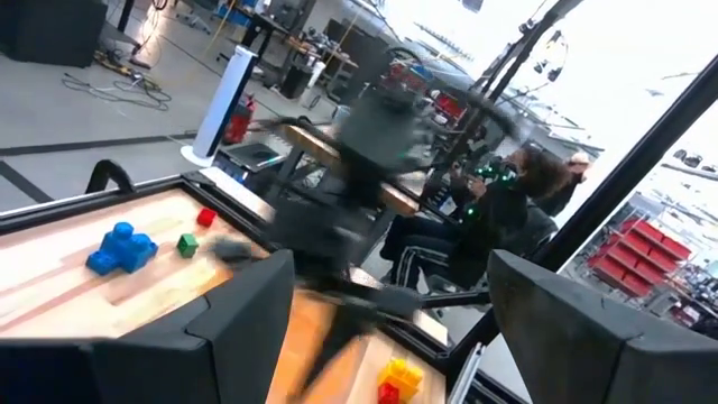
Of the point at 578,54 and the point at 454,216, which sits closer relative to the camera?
the point at 454,216

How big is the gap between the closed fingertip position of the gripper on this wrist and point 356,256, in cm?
17.2

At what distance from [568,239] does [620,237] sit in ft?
16.19

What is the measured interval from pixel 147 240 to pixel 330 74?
492.4 centimetres

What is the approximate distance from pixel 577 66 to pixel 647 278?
8.923 ft

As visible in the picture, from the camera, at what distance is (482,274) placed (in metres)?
2.20

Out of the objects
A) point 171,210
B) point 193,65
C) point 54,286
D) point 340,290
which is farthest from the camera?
point 193,65

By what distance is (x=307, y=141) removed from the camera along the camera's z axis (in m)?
1.89

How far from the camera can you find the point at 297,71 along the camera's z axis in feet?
16.85

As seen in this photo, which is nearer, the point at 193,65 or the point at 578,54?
the point at 578,54

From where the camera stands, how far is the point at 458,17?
466.5 cm

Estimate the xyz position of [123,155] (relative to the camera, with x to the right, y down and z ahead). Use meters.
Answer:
(-1.619, -0.339, 2.455)

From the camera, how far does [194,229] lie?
743 mm

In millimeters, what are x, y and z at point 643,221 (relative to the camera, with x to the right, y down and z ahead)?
(3514, 205, 4478)

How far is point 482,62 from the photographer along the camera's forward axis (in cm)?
474.6

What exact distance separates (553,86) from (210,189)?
462.1 centimetres

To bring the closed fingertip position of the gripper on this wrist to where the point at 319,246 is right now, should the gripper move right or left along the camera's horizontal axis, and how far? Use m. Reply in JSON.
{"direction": "left", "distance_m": 0.040}

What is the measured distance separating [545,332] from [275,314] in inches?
2.42

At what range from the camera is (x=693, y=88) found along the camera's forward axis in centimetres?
56.5

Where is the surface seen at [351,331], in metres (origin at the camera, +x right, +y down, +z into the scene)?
(-0.007, 0.097, 0.277)

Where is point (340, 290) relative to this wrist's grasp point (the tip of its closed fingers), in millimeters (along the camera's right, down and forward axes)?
(-27, 49, 182)

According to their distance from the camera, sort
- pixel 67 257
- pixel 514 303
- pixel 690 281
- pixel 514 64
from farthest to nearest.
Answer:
pixel 690 281
pixel 514 64
pixel 67 257
pixel 514 303

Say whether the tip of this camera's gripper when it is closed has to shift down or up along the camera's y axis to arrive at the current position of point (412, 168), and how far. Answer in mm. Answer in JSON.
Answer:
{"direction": "up", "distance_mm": 46}

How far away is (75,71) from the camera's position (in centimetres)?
309.5

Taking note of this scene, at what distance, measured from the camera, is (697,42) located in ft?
11.86

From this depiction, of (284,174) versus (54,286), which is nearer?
(54,286)

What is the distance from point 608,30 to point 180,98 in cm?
476.8
